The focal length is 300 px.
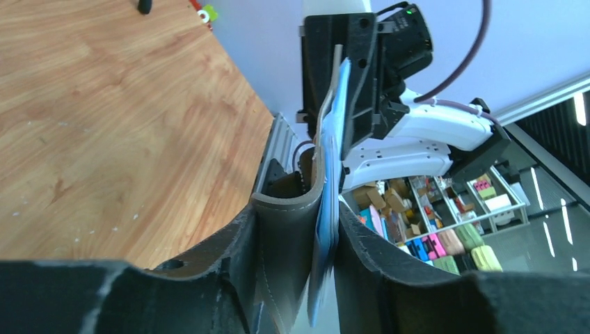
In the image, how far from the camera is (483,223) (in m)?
4.181

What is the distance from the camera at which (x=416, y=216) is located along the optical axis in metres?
4.425

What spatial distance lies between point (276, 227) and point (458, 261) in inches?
174.56

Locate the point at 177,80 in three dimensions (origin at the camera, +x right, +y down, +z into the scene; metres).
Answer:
(-0.192, -0.139, 0.466)

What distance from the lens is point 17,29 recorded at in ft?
0.920

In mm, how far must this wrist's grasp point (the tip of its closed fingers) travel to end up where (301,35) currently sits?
173

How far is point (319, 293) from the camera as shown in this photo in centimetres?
12.1

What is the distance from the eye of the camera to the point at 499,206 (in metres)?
4.112

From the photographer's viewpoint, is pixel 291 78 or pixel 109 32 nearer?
pixel 109 32

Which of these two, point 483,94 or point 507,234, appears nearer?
point 483,94

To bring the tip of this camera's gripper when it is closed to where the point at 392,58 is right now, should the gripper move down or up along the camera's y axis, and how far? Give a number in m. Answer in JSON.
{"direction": "up", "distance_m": 0.139}

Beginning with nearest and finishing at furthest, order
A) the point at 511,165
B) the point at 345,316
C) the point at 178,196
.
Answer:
the point at 345,316 → the point at 178,196 → the point at 511,165

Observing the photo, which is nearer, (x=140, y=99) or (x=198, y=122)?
(x=140, y=99)

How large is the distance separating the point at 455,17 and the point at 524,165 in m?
4.960

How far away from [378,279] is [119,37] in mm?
464

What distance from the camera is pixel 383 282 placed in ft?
0.189

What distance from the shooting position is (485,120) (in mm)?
462

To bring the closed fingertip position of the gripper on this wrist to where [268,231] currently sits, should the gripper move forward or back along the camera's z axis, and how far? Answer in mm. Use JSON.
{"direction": "back", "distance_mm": 32}

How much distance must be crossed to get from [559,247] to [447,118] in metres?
4.789

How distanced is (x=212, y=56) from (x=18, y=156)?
0.431 meters

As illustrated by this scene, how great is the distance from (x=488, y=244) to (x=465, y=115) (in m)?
4.553

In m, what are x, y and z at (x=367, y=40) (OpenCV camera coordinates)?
(0.053, -0.103, 0.237)

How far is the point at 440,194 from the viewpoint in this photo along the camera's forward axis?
4550mm

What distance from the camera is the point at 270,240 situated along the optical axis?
118 millimetres

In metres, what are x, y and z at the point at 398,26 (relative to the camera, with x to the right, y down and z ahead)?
(0.101, -0.148, 0.310)

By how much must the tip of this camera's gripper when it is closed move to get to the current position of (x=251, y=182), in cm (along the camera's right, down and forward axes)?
(-8.5, 0.5, 38.4)

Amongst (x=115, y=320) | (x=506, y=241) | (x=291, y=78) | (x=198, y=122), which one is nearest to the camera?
(x=115, y=320)
